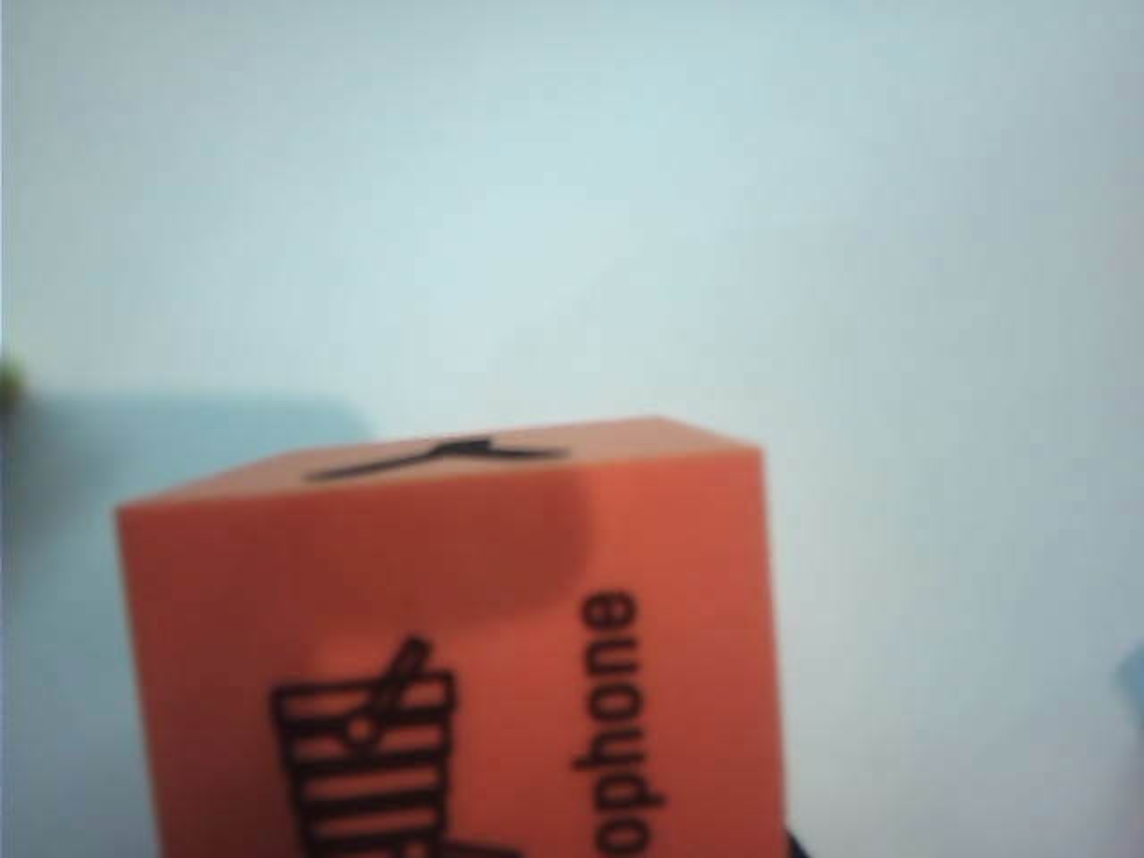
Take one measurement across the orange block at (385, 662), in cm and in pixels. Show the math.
Real size ≈ 5.2 cm
Edge pixels: (140, 682), (772, 633)
Size in the image = √((772 − 140)² + (682 − 633)²) = 634 px
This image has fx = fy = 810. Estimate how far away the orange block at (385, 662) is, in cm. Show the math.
Depth = focal length × real size ÷ size in the image = 810 × 5.2 ÷ 634 = 6.6 cm
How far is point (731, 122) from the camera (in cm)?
16.9
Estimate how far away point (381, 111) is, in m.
0.16
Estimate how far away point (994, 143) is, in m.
0.18
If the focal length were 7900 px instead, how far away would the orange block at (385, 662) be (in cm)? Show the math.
Depth = focal length × real size ÷ size in the image = 7900 × 5.2 ÷ 634 = 64.8 cm
